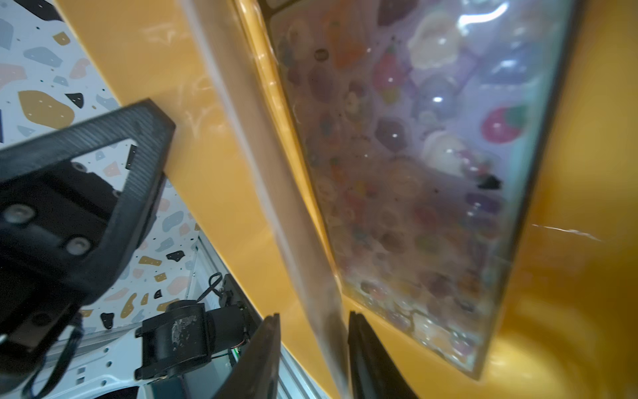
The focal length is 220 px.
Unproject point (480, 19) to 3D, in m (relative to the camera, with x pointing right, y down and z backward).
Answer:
(0.037, -0.037, -0.050)

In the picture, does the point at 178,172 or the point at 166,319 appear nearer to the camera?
the point at 178,172

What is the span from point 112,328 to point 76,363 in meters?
0.398

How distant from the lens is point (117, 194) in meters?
0.119

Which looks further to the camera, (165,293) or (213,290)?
(165,293)

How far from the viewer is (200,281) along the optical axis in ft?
1.967

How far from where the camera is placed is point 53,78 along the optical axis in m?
0.395

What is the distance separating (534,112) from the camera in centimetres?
5.1

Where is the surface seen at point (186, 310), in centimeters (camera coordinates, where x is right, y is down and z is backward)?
(-19.3, 15.6, -33.6)

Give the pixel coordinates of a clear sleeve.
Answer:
(276, 207)

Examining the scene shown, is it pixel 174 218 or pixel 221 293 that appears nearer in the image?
pixel 221 293

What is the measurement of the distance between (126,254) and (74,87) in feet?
1.710

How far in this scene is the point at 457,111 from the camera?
0.198 feet

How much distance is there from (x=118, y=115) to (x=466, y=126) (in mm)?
125

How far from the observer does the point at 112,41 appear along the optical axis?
0.089m

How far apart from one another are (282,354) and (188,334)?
0.139 metres

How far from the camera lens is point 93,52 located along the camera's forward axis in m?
0.086

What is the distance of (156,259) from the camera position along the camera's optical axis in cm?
59.5
